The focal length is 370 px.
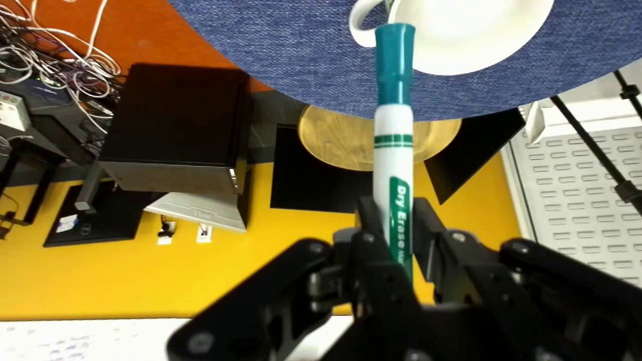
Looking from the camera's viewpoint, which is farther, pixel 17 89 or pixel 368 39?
pixel 17 89

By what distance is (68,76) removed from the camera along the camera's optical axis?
1494 millimetres

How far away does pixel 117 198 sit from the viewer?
5.840 feet

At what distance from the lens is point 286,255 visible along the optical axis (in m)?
0.12

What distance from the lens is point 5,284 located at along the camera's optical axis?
1719 millimetres

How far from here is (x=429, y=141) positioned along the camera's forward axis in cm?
92.5

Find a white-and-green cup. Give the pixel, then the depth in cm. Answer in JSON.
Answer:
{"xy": [466, 30], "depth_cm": 30.9}

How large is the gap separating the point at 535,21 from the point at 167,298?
168.1 centimetres

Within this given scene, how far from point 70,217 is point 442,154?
1.74 m

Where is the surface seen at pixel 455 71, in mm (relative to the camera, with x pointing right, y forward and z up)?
(119, 335, 100)

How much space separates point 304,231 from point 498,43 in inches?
55.20

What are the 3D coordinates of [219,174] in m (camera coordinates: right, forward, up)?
(-0.351, 1.231, 0.024)

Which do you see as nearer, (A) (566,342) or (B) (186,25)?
(A) (566,342)

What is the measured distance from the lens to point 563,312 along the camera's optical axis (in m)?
0.11

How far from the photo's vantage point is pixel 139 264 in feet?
5.54

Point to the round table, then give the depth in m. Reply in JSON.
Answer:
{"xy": [291, 55], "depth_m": 0.426}

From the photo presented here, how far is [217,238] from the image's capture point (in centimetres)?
170.5

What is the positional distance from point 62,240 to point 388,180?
2.00m

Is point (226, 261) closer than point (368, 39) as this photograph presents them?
No
